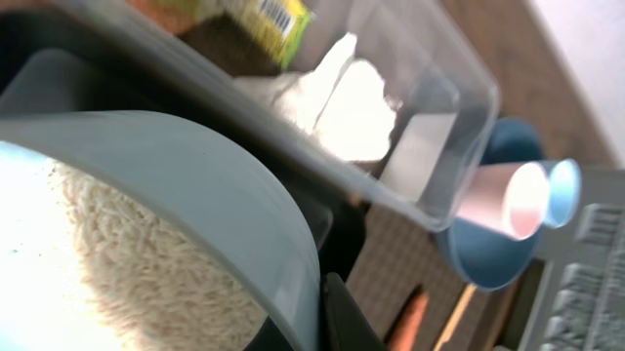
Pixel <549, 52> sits 48.3 centimetres from the camera.
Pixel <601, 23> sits 42.9 centimetres from the camera.
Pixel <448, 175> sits 27.6 centimetres from the camera.
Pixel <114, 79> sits 20.8 centimetres from the camera.
